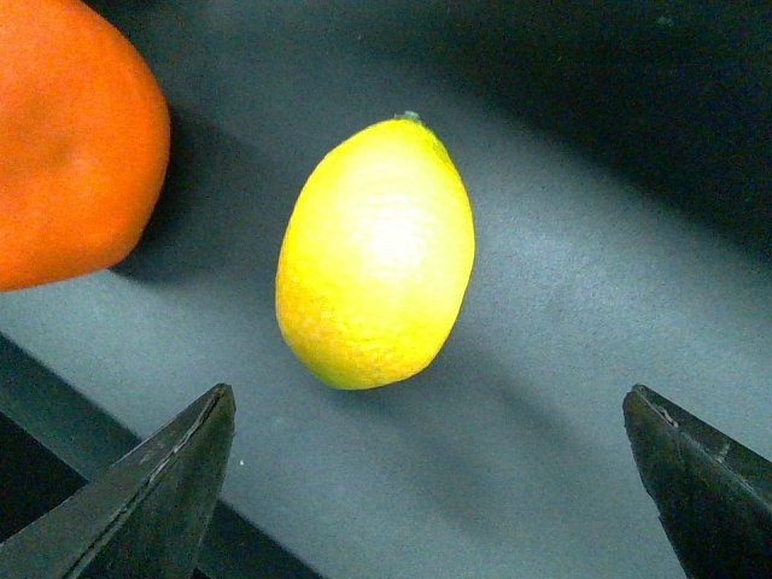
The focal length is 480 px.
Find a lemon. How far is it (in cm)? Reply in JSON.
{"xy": [375, 253], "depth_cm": 12.4}
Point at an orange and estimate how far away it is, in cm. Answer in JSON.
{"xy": [62, 145], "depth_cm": 12.6}
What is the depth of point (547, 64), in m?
0.165
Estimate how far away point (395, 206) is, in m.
0.126
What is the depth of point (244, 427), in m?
0.177
